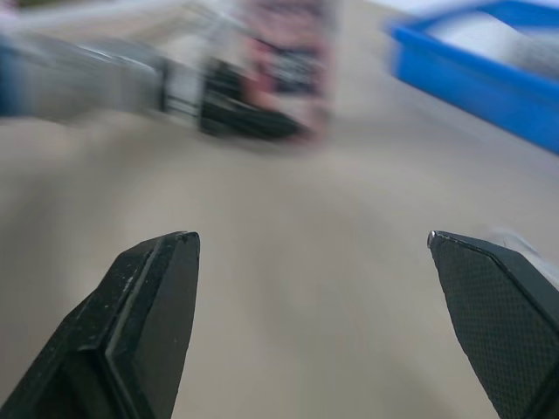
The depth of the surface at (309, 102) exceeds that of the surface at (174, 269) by 230 mm.
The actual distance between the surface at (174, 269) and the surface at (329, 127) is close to 279 mm.
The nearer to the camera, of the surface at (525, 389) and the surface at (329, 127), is the surface at (525, 389).
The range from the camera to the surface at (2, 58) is 223 mm.
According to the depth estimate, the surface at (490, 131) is 337 mm from the camera.
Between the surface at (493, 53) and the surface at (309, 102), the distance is 230 mm.
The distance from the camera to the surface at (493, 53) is 369 mm.
